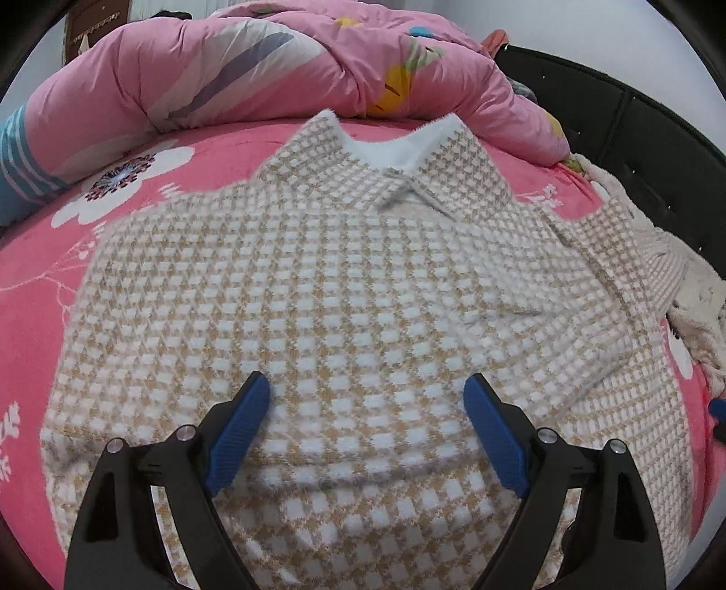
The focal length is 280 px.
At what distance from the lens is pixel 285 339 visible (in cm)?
12.0

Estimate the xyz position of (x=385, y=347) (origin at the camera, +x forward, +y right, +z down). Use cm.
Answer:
(12.3, 1.0, 2.0)

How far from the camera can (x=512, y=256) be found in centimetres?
18.2

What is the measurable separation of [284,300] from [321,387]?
0.048m

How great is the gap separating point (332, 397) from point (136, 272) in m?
0.141

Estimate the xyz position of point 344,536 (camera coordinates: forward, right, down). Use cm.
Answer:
(7.6, -0.7, 8.6)

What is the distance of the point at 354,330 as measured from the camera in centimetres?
12.8

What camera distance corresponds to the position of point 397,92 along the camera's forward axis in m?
0.391

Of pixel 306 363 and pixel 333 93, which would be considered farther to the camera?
pixel 333 93

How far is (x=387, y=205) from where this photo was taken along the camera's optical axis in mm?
216

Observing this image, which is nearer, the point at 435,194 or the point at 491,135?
the point at 435,194

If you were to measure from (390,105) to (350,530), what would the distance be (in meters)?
0.556

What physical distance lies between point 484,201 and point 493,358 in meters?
0.174

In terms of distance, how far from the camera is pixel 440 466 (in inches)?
3.69

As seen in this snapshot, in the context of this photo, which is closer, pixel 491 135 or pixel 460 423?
pixel 460 423

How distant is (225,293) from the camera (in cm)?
13.0

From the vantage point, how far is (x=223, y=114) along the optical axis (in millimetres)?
347
